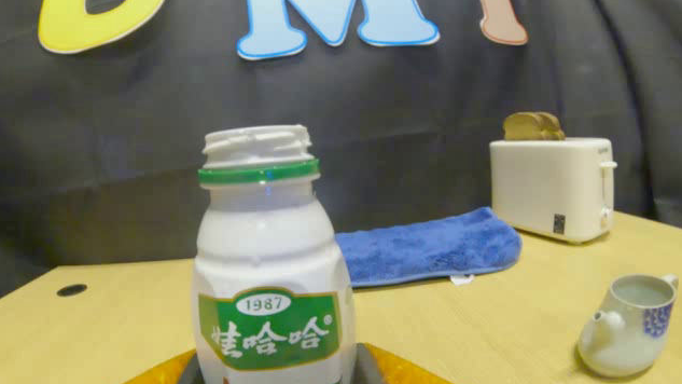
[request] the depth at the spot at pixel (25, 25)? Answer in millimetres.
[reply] Around 429 millimetres
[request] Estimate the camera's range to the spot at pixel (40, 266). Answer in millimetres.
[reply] Around 509 millimetres
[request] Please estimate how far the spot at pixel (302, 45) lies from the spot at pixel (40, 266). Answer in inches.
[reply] Around 29.3 inches
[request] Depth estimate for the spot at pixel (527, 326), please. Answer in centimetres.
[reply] Around 26.9 centimetres
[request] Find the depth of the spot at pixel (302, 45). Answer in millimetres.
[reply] Around 557 millimetres
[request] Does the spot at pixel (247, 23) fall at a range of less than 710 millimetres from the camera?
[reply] Yes
